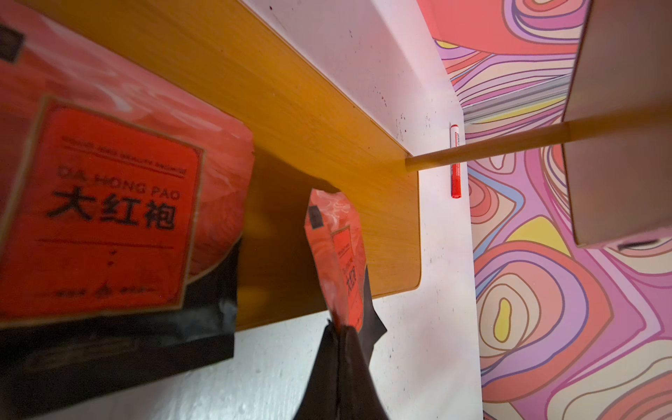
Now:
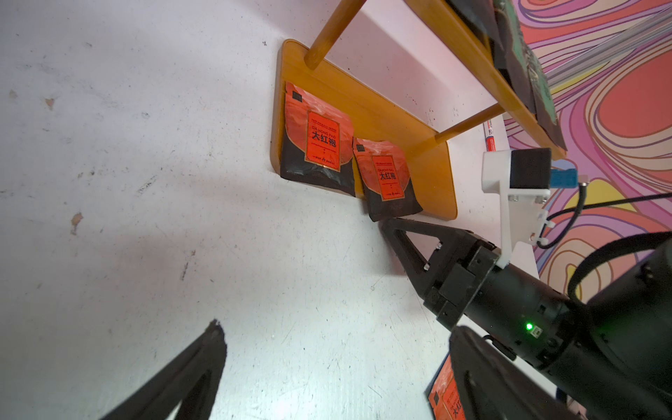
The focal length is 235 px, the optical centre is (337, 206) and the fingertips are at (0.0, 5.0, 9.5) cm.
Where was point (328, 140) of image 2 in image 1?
[141, 214]
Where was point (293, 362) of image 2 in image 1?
out of view
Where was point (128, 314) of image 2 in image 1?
out of view
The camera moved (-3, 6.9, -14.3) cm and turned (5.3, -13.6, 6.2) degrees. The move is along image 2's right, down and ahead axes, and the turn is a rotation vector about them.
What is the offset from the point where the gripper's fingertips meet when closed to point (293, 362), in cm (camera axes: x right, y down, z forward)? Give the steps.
In image 1: out of view, so can't triangulate
Depth ≈ 17.2 cm
Right of the camera ≈ -3.2 cm
Down from the camera ≈ 10.7 cm
From the fingertips = (right, down, depth) - fingertips = (-3.2, 10.7, 17.2) - (0.0, 5.0, 9.5) = (-3.2, 5.7, 7.7) cm
If I closed now, would that point be between the fingertips? no
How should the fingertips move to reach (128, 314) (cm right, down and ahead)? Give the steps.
In image 1: out of view, so can't triangulate
Depth ≈ 12.6 cm
Right of the camera ≈ -11.2 cm
Down from the camera ≈ 5.4 cm
From the fingertips = (right, down, depth) - fingertips = (-11.2, 5.4, 12.6) - (0.0, 5.0, 9.5) = (-11.2, 0.4, 3.1) cm
If I closed now, would that point be between the fingertips? no
